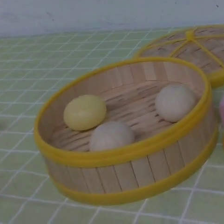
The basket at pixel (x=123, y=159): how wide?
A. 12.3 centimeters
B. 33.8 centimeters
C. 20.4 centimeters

C

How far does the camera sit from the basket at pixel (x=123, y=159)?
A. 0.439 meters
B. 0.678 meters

A

